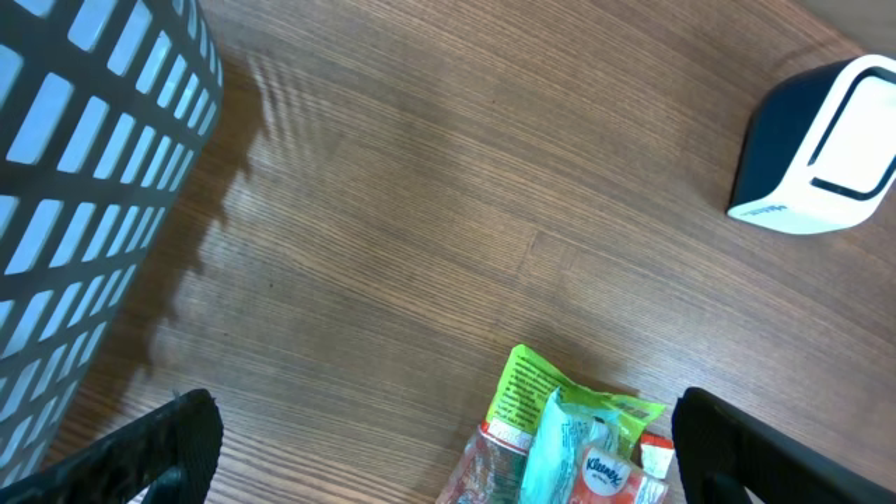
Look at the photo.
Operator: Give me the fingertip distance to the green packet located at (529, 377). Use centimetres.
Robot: The green packet located at (529, 377) lies roughly 25.5 centimetres from the fingertips.
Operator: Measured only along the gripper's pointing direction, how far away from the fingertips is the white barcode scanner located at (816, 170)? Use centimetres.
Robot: The forward offset of the white barcode scanner located at (816, 170) from the gripper's fingertips along the gripper's pointing direction is 25.1 centimetres.
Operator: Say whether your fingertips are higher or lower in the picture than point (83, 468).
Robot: In the picture, the fingertips appear higher than point (83, 468).
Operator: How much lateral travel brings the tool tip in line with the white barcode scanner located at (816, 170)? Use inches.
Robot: Compared with the fingertips, the white barcode scanner located at (816, 170) sits off to the side by 10.5 inches right.
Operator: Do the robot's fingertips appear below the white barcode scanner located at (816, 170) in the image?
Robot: Yes.
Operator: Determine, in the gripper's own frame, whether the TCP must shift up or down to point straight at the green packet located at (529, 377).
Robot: In the gripper's own frame, pointing straight at the green packet located at (529, 377) requires the gripper to move down.
